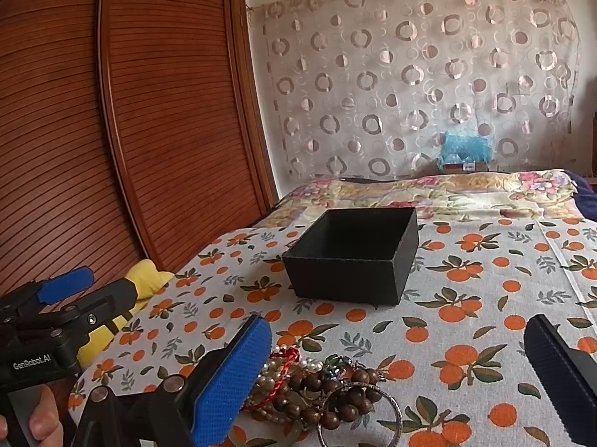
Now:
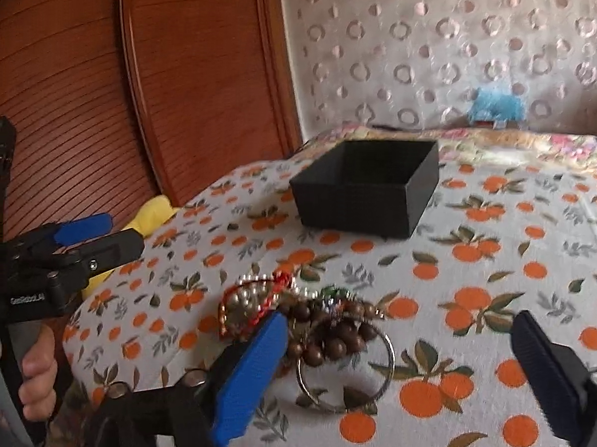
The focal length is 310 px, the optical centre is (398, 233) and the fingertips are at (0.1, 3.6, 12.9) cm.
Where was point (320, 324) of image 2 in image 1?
[333, 394]
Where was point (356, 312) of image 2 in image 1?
[363, 380]
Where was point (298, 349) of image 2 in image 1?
[315, 415]
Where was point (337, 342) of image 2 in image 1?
[349, 407]
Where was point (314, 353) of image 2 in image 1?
[331, 418]
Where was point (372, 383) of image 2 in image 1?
[383, 437]
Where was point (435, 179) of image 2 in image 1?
[415, 243]
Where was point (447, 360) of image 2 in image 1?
[445, 411]
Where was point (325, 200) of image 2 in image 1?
[318, 273]
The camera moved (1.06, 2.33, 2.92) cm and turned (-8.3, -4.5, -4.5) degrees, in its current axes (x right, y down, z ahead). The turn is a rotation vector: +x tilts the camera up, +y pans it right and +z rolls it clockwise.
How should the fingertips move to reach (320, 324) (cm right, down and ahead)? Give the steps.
Match in image 1: (333, 394)
Lens distortion: too large to triangulate
Estimated depth: about 19.0 cm
Right of the camera: about -5.0 cm
Down from the camera: about 5.9 cm
Offset = (right, down, depth) - fingertips = (-5.0, 5.9, 19.0) - (0.1, 3.6, 12.9) = (-5.1, 2.3, 6.1) cm
Is that point where the fingertips would close? no
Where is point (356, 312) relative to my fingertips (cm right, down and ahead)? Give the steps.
Match in image 1: (363, 380)
Lens distortion: too large to triangulate
Estimated depth: about 21.1 cm
Right of the camera: about -2.9 cm
Down from the camera: about 5.6 cm
Offset = (right, down, depth) - fingertips = (-2.9, 5.6, 21.1) - (0.1, 3.6, 12.9) = (-3.0, 2.0, 8.2) cm
Is that point where the fingertips would close? no
